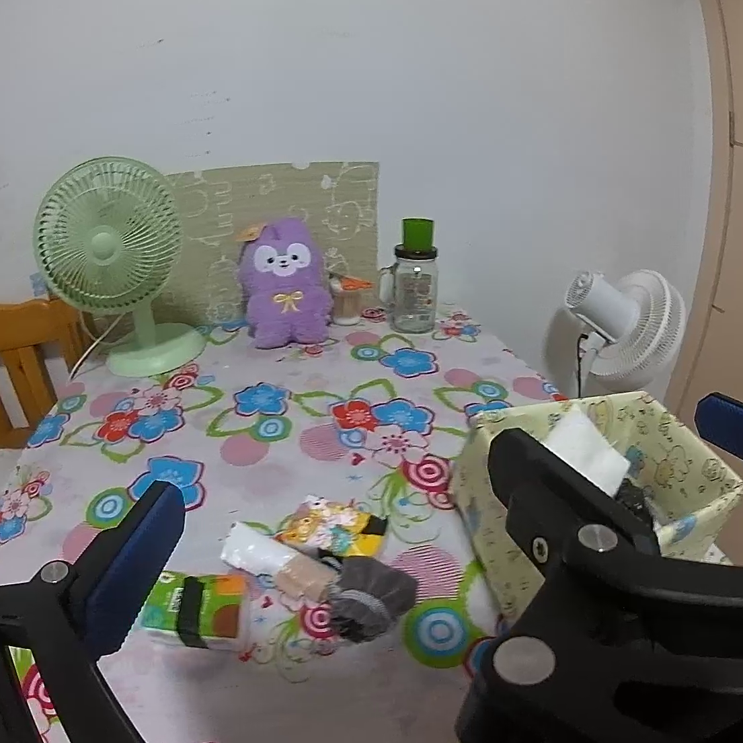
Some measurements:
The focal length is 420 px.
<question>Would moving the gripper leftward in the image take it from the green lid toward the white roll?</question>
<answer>yes</answer>
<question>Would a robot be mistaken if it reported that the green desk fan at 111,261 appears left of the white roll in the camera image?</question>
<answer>no</answer>
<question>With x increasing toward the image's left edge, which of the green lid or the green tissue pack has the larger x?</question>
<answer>the green tissue pack</answer>
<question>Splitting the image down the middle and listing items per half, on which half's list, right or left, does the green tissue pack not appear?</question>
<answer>right</answer>
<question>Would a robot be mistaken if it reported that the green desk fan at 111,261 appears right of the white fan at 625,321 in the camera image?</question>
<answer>yes</answer>
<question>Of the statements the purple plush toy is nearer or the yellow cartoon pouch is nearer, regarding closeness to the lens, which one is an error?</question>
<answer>the purple plush toy is nearer</answer>
